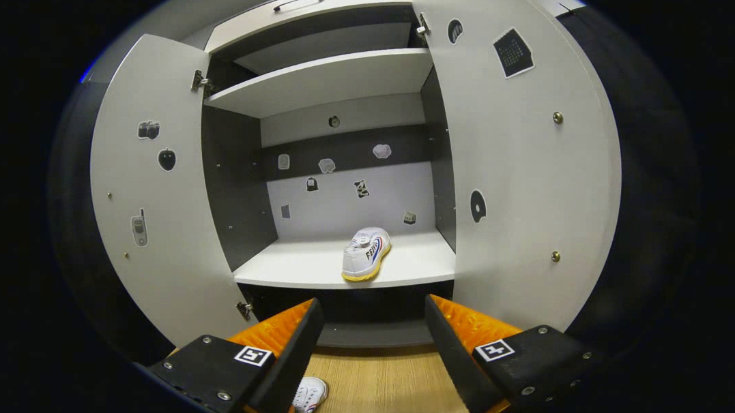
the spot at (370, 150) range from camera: 23 inches
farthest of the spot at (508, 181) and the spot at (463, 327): the spot at (508, 181)
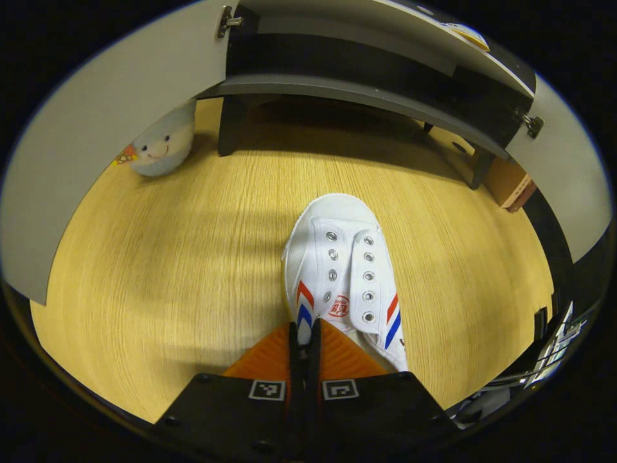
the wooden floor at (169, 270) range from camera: 7 inches
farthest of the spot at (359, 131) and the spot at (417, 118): the spot at (359, 131)
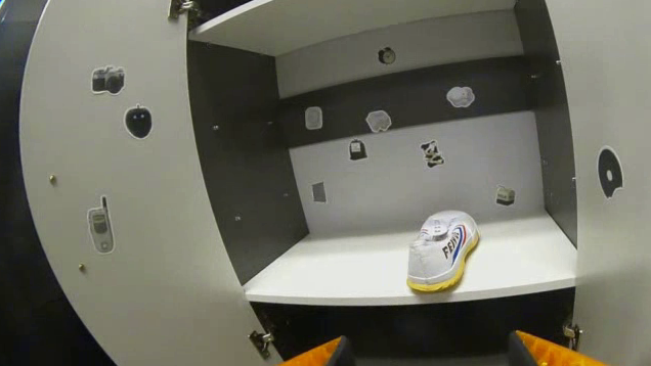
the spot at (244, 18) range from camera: 17 inches
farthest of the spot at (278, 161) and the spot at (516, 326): the spot at (278, 161)
